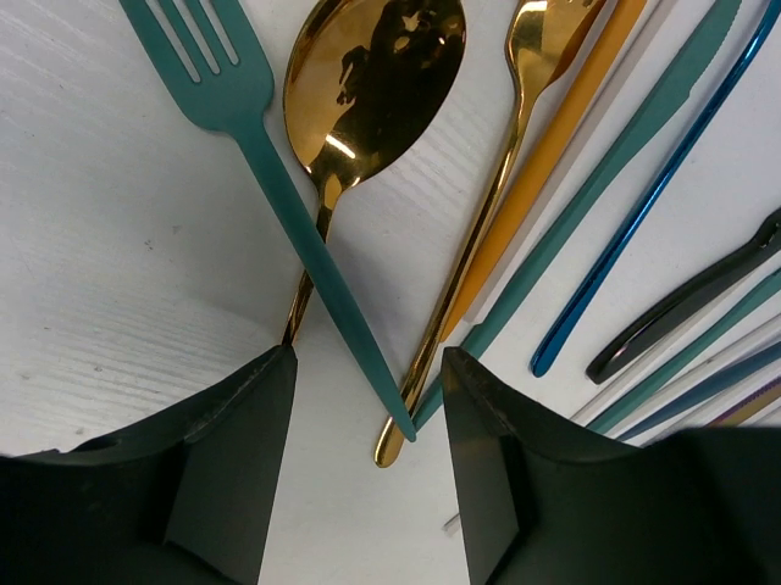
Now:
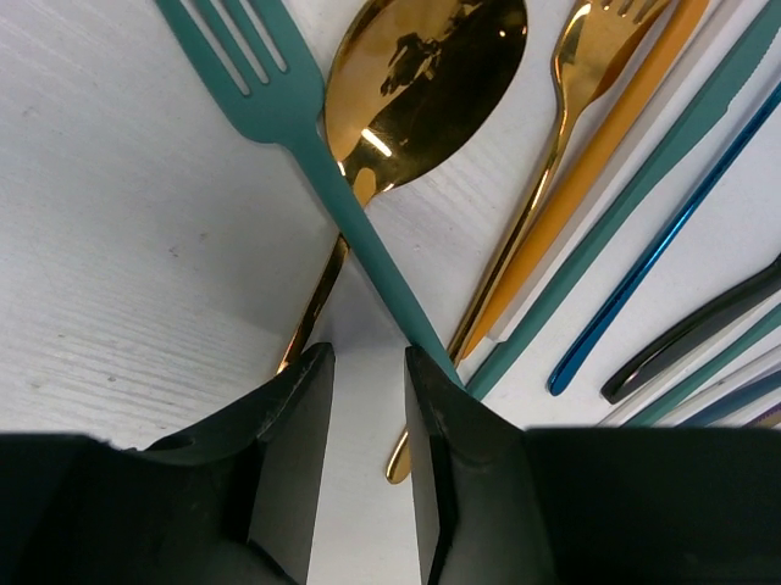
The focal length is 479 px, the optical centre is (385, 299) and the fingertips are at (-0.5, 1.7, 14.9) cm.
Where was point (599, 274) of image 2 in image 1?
[574, 254]
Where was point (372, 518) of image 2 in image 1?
[365, 502]
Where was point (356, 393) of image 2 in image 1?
[337, 380]
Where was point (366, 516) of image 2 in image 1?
[358, 500]
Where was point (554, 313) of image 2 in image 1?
[529, 295]
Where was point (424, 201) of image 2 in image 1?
[390, 188]
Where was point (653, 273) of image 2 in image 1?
[628, 252]
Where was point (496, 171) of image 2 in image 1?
[459, 156]
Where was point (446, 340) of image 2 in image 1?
[422, 323]
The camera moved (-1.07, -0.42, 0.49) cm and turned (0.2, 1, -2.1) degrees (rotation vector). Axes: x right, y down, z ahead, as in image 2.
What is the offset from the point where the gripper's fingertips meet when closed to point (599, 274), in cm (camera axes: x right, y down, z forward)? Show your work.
Same point in image 1: (574, 254)
Lens distortion: small
Without the rotation = (574, 254) rotated by (-0.2, -1, 2.1) degrees = (566, 263)
Shift in x = 566 − 599 = -33 px
Pixels from centre = 566 − 385 = 181 px
Depth = (focal length × move right − pixels from centre × move ahead) / shift = (479 × (-1.07) − 181 × 0.49) / (-33) = (-512.53 − 88.69) / (-33) = -601.22 / (-33) = 18.2 cm
Right of the camera = (x − centre x) × depth / focal length = (599 − 385) × 18.2 / 479 = 8.1 cm
Down from the camera = (y − centre y) × depth / focal length = (274 − 299) × 18.2 / 479 = -0.9 cm
From the fingertips = (right, down, depth) − fingertips = (8.1, -0.9, 18.2) − (-0.5, 1.7, 14.9) = (8.6, -2.6, 3.3) cm
If I closed now, would that point be between the fingertips? no
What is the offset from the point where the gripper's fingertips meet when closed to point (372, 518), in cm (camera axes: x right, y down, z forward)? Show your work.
Same point in image 1: (365, 502)
Lens distortion: small
Without the rotation = (365, 502) rotated by (-0.2, -1, 2.1) degrees = (349, 503)
Shift in x = 349 − 372 = -23 px
Pixels from centre = 349 − 385 = -36 px
Depth = (focal length × move right − pixels from centre × move ahead) / shift = (479 × (-1.07) − (-36) × 0.49) / (-23) = (-512.53 − (-17.64)) / (-23) = -494.89 / (-23) = 21.5 cm
Right of the camera = (x − centre x) × depth / focal length = (372 − 385) × 21.5 / 479 = -0.6 cm
Down from the camera = (y − centre y) × depth / focal length = (518 − 299) × 21.5 / 479 = 9.8 cm
From the fingertips = (right, down, depth) − fingertips = (-0.6, 9.8, 21.5) − (-0.5, 1.7, 14.9) = (-0.1, 8.1, 6.6) cm
If I closed now, would that point be between the fingertips? no
